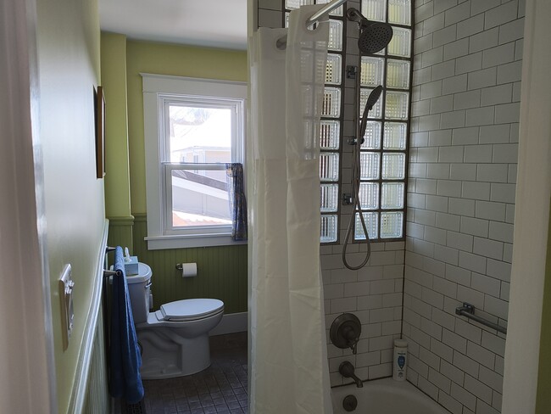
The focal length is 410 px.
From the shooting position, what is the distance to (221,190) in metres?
3.90

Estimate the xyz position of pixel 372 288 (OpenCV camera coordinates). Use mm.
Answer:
(548, 457, 2314)

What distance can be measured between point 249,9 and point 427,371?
2.08 m

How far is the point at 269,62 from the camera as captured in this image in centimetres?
175

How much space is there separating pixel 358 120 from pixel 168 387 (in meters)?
2.35

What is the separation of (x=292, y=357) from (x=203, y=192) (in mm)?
2351

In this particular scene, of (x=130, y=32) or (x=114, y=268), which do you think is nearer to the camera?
(x=114, y=268)

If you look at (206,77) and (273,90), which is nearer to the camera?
(273,90)

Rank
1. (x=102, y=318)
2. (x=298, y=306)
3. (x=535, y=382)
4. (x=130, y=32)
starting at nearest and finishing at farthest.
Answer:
(x=535, y=382) < (x=298, y=306) < (x=102, y=318) < (x=130, y=32)

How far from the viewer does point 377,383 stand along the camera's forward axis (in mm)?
2334

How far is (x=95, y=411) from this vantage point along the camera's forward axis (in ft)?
4.36

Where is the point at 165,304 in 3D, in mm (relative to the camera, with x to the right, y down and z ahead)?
(-922, 815, 3441)

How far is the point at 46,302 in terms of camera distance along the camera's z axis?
0.53m

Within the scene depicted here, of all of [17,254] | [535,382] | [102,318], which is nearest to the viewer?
[17,254]

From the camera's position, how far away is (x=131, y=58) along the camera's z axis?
3.46 metres

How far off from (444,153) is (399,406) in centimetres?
140

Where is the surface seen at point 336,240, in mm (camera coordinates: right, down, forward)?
(333, 181, 2219)

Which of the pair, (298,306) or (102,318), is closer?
(298,306)

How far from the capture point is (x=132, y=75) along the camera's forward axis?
3.48 m

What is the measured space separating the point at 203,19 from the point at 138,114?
40.1 inches

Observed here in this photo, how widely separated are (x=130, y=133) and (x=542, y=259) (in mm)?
3329

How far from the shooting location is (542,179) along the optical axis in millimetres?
729

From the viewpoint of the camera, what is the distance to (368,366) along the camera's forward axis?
235 centimetres
